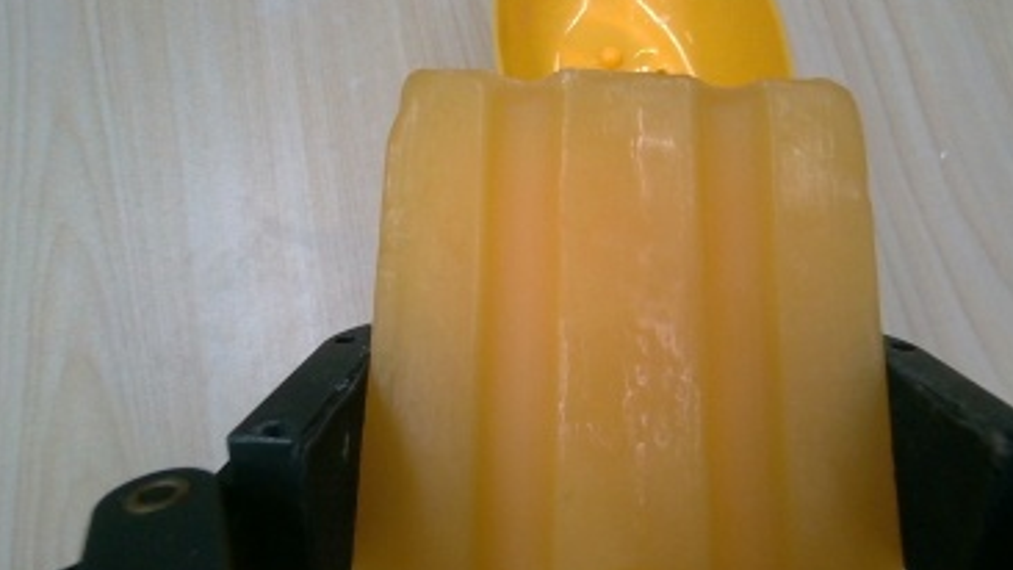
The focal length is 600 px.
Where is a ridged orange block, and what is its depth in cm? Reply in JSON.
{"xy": [624, 355], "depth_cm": 7.5}
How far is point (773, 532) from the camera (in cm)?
7.3
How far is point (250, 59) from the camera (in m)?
0.214
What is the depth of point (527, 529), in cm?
7.3
